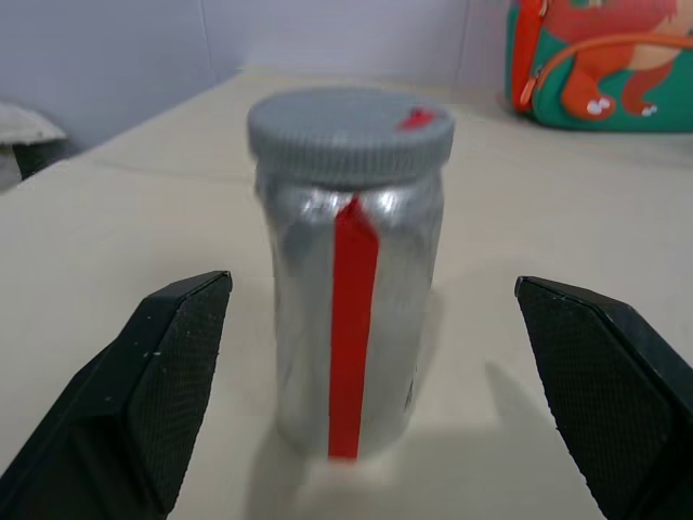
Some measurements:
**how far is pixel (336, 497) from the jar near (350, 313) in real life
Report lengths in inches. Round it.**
3 in

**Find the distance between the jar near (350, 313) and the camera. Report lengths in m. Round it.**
0.10 m

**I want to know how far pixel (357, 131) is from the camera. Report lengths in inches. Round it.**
3 in

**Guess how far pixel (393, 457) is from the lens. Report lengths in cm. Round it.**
14 cm

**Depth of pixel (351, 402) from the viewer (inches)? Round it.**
5 in

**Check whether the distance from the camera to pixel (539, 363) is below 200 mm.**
Yes

